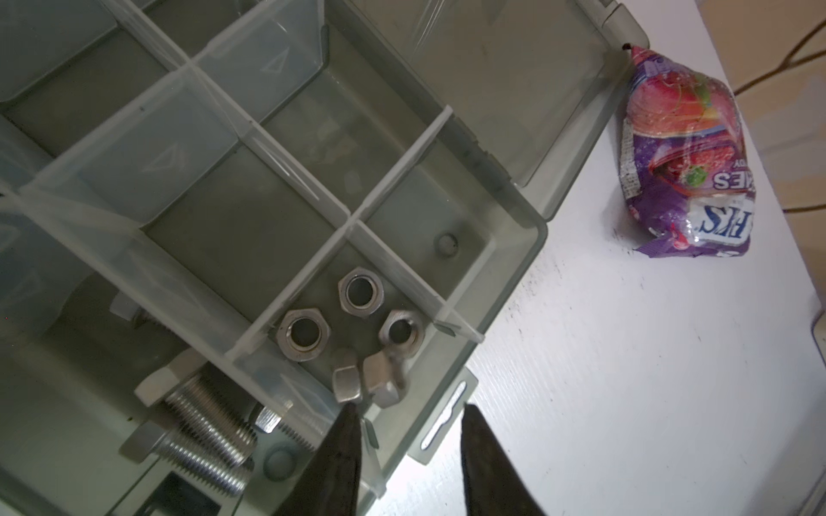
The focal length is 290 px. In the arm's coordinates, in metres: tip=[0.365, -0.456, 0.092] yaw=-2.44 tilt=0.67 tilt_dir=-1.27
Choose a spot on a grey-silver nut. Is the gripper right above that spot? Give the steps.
Grey-silver nut: pixel (402, 328)
Going straight down, the gripper lands at: (379, 384)
Gap right in the picture ≈ 0.017 m
Gap up in the picture ≈ 0.023 m
Picture right, in the arm's axes = (cos(yaw), sin(yaw)) = (cos(-2.44), sin(-2.44)) = (-0.764, -0.645)
Picture up, in the arm's axes = (-sin(yaw), cos(yaw)) = (0.645, -0.764)
Move = gap right × picture right + gap up × picture up = 0.017 × (-0.764, -0.645) + 0.023 × (0.645, -0.764) = (0.002, -0.029) m
Goal = tip + move = (0.365, -0.456) + (0.002, -0.029) = (0.367, -0.485) m
Length of the move = √(0.002² + (-0.029)²) = 0.029 m
Lined up (within 0.02 m)? 0.029 ≥ 0.02, so no
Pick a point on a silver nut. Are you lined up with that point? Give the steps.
Silver nut: pixel (359, 285)
Going straight down, the gripper lands at: (379, 384)
Gap right in the picture ≈ -0.008 m
Gap up in the picture ≈ 0.046 m
Picture right, in the arm's axes = (cos(yaw), sin(yaw)) = (cos(-2.44), sin(-2.44)) = (-0.764, -0.645)
Picture up, in the arm's axes = (-sin(yaw), cos(yaw)) = (0.645, -0.764)
Move = gap right × picture right + gap up × picture up = -0.008 × (-0.764, -0.645) + 0.046 × (0.645, -0.764) = (0.036, -0.030) m
Goal = tip + move = (0.365, -0.456) + (0.036, -0.030) = (0.401, -0.486) m
Length of the move = √(0.036² + (-0.030)²) = 0.047 m
Lined up (within 0.02 m)? 0.047 ≥ 0.02, so no
